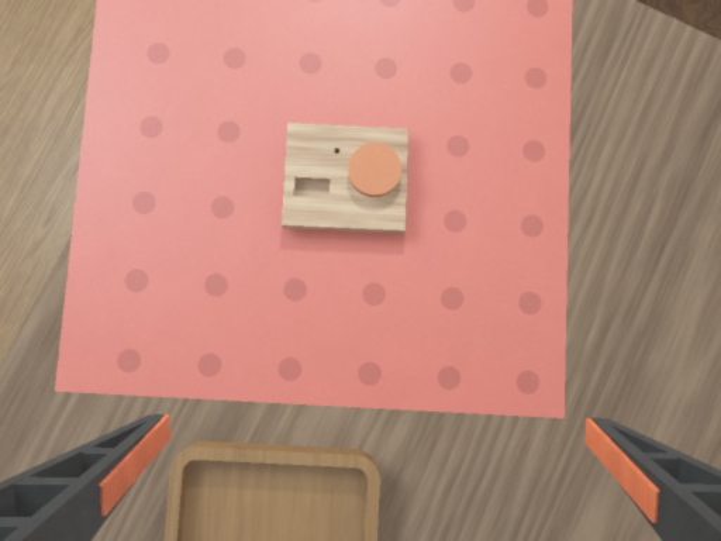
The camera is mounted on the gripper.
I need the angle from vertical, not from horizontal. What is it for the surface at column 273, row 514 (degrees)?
90
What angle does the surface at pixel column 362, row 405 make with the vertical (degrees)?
88
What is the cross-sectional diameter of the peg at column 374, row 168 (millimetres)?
38
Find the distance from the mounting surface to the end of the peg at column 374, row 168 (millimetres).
9
